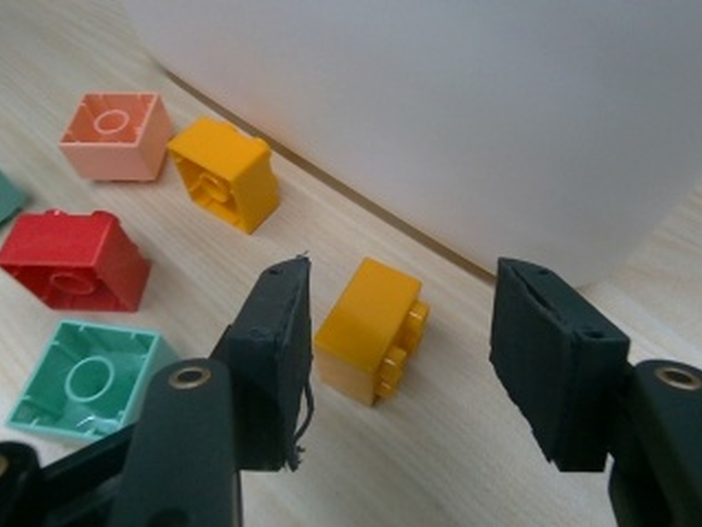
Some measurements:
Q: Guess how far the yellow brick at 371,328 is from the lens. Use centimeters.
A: 12.9 centimeters
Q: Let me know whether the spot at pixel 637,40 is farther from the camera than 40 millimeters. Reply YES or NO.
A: YES
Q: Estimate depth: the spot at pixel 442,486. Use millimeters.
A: 136 millimeters
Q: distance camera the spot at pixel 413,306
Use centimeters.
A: 13.6 centimeters
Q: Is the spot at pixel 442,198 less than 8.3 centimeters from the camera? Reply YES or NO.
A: NO
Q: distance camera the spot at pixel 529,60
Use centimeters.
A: 9.5 centimeters
